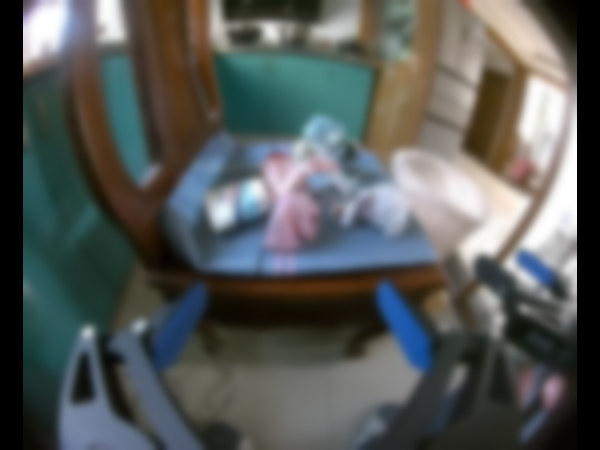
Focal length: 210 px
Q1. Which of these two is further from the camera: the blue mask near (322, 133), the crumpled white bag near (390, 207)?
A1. the blue mask

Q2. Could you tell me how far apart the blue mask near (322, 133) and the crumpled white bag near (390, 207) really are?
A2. 195 mm

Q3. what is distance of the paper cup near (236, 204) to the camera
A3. 276 mm

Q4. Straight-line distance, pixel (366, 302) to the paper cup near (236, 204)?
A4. 218 mm

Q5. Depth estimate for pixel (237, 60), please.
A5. 1203 mm

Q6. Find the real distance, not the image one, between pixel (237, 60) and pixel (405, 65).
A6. 1177 mm

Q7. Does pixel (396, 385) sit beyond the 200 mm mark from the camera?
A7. yes

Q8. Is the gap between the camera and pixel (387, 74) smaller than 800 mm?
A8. no

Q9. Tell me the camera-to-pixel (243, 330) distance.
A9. 559 mm

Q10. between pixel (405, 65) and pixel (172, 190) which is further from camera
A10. pixel (405, 65)

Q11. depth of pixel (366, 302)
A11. 258 mm

